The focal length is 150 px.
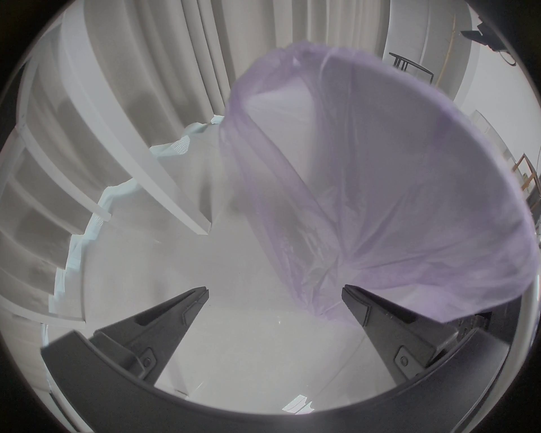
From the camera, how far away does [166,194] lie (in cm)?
15.2

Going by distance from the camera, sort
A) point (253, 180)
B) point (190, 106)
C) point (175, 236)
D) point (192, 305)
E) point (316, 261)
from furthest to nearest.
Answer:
point (190, 106) → point (253, 180) → point (175, 236) → point (316, 261) → point (192, 305)

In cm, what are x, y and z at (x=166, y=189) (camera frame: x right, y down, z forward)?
(-12.5, -3.3, 15.1)

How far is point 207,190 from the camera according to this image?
0.321 m

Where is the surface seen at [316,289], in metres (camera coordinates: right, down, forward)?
(0.073, 0.116, 0.211)

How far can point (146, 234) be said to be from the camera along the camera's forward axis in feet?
0.885

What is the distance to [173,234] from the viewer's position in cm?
26.7

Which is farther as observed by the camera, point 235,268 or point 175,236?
point 175,236

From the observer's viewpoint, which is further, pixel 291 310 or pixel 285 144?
pixel 285 144

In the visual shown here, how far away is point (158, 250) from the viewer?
0.823 ft

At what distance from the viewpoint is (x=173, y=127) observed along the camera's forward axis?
36.1 centimetres

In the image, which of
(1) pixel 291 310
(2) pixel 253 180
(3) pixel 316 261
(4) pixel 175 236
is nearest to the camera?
(1) pixel 291 310

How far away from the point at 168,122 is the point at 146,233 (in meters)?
0.332

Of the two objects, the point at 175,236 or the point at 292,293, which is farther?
the point at 175,236

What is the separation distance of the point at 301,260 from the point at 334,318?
0.367 ft

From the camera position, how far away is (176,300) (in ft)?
0.211

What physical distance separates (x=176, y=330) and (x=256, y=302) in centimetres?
17.1

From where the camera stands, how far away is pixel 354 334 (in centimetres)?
17.3

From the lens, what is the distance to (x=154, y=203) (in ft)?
1.021

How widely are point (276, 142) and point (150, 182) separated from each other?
35.0 centimetres

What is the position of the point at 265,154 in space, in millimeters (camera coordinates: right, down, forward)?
(-13, -165, 368)

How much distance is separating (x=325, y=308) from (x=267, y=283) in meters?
0.102

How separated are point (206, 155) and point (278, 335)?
461 mm
